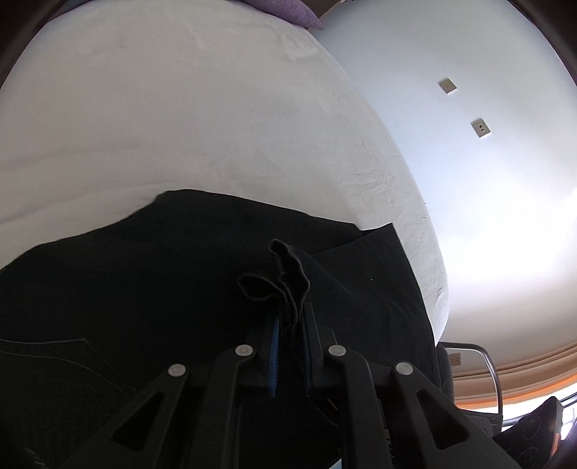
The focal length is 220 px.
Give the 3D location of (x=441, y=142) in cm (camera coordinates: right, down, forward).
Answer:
(88.2, -60.6, 93.3)

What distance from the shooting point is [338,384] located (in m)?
0.065

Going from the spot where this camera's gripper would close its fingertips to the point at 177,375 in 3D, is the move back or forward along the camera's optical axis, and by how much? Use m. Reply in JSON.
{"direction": "back", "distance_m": 0.068}

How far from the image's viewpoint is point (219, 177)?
18.1 cm

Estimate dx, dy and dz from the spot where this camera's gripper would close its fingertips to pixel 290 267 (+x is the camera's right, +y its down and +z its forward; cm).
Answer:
(0.2, -2.3, 0.3)

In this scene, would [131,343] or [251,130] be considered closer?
[131,343]

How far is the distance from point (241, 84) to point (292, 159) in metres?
0.139

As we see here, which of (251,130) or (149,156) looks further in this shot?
(251,130)

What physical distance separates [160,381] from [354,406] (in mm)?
64

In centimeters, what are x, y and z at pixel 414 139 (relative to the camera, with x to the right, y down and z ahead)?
(75.1, -64.6, 103.5)

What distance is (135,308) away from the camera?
10.7 cm

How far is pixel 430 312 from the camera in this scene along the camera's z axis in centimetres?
34.4

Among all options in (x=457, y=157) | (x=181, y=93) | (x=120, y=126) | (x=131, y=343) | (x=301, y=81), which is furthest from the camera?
(x=457, y=157)

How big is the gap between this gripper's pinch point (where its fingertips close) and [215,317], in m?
0.047

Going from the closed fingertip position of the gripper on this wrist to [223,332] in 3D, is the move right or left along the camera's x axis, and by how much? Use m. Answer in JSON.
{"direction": "left", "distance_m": 0.041}

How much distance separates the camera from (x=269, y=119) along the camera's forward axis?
246mm

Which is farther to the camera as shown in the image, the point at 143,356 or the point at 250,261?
the point at 250,261

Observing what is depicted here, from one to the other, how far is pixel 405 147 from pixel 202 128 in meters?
1.300

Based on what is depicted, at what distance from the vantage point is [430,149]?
995 millimetres

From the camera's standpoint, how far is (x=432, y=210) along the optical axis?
113.5 centimetres

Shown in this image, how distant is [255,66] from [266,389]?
41.9 centimetres

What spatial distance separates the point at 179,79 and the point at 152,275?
0.752ft

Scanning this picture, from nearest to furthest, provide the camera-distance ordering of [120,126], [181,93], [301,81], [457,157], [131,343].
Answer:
[131,343] → [120,126] → [181,93] → [301,81] → [457,157]

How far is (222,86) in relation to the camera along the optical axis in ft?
0.714

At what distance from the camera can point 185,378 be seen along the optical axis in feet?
0.203

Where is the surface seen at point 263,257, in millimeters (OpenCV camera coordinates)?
(-17, 6, 164)

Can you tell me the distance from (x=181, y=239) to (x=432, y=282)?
44.8cm
